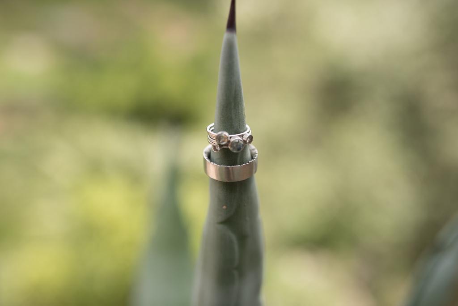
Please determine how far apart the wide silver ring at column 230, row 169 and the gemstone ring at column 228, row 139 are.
14 mm
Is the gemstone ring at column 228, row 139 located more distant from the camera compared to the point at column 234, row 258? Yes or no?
No
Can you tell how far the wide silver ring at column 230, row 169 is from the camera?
224 mm
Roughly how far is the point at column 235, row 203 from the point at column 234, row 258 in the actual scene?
30 mm
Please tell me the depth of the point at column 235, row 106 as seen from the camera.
222 mm
